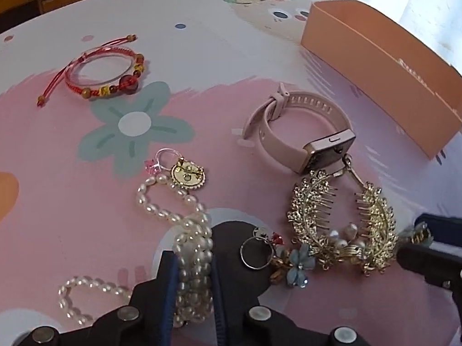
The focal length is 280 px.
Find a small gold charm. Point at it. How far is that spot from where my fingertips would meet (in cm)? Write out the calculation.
Where the fingertips would meet: pixel (195, 255), depth ≈ 13.1 cm
Small gold charm: pixel (188, 175), depth ≈ 15.6 cm
Forward = object depth - fingertip depth = 15.6 - 13.1 = 2.5 cm
Right of the fingertips ≈ -0.4 cm
Down from the fingertips ≈ -3.9 cm
Straight-line distance = sqrt(forward^2 + right^2 + down^2) = sqrt(2.5^2 + (-0.4)^2 + (-3.9)^2) = 4.6 cm
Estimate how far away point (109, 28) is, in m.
0.24
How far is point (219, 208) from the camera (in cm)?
14.8
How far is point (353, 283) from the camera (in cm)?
12.9
